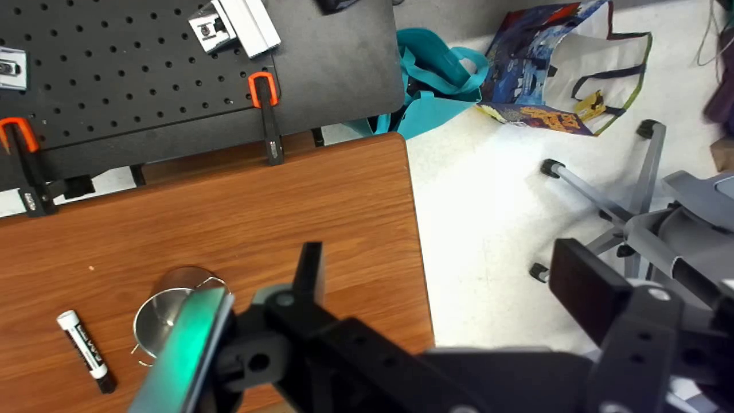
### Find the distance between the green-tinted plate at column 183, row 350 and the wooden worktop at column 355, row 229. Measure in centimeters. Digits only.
46.9

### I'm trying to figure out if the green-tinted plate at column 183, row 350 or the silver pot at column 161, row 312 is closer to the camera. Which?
green-tinted plate

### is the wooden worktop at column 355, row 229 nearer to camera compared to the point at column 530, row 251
yes

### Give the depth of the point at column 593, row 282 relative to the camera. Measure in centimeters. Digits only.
13.0

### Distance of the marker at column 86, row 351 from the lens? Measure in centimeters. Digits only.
50.8

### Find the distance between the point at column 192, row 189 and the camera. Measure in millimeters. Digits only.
496

